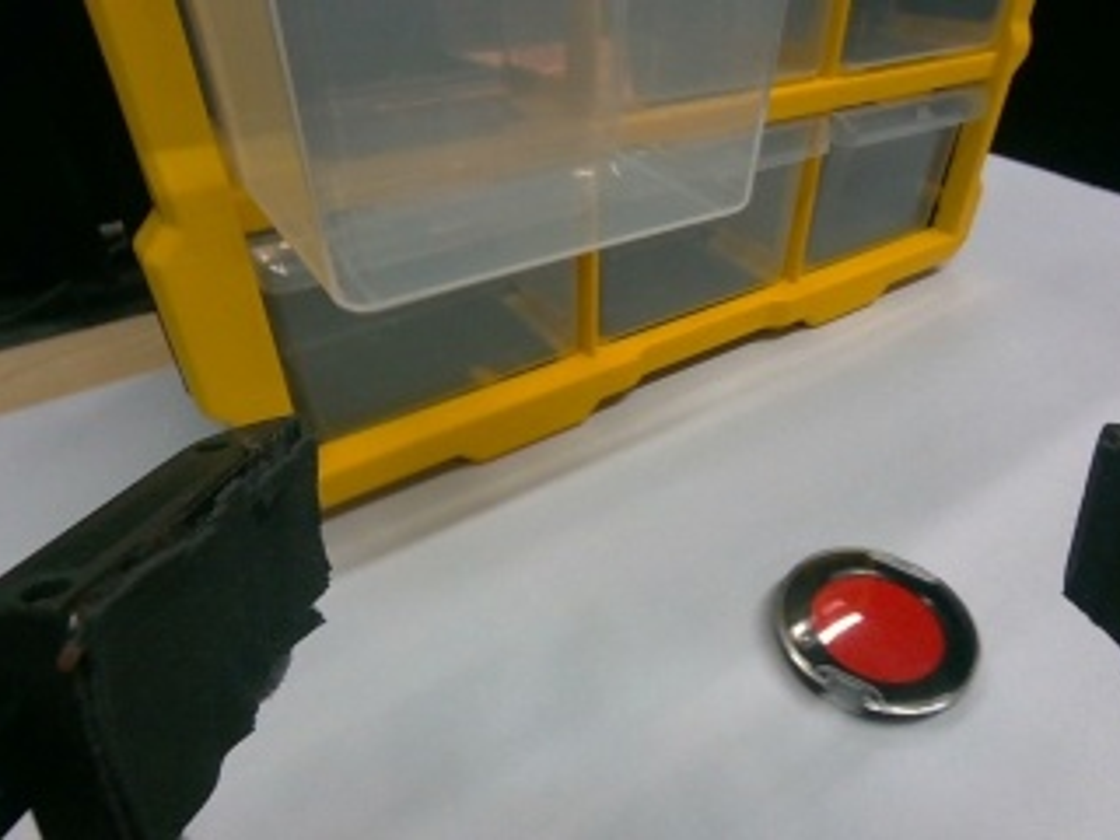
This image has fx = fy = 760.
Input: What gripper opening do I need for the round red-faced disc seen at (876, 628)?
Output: It's about 0.040 m across.
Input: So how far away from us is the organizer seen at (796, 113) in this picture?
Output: The organizer seen at (796, 113) sits about 0.313 m away.
